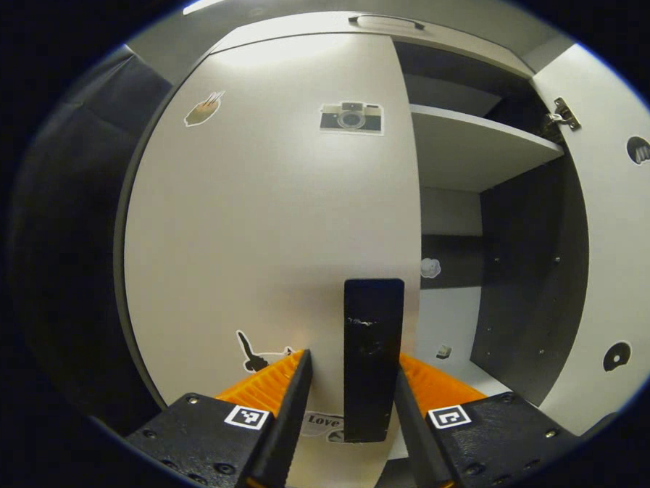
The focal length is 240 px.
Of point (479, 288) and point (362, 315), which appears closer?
point (362, 315)

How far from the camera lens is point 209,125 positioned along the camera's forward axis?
0.15m

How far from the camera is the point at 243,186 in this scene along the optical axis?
147 mm

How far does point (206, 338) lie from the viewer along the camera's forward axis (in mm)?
147

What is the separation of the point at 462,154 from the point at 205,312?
0.35 meters

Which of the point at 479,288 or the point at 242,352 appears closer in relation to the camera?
the point at 242,352

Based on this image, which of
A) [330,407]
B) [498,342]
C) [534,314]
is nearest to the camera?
[330,407]

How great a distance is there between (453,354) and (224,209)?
0.53 m

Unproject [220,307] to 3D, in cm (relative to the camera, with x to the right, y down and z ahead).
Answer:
(-7.4, 5.0, 14.6)

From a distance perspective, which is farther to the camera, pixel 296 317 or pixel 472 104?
pixel 472 104

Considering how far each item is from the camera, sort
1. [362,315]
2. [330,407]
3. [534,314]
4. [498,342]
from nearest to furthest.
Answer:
[362,315], [330,407], [534,314], [498,342]

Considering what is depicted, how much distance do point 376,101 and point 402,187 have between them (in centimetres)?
8.3

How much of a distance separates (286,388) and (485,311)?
458 mm

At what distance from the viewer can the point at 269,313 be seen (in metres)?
0.14

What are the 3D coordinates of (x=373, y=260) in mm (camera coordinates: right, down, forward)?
(29, 11, 134)

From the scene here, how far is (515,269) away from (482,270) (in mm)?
109

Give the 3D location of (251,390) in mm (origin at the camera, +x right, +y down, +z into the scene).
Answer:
(-36, 76, 84)

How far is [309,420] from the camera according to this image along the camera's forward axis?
0.434ft

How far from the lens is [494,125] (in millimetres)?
166

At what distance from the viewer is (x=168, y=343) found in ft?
0.50

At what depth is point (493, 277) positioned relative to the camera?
14.25 inches

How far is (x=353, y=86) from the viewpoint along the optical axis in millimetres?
142

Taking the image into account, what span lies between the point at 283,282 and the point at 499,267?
40.8 cm
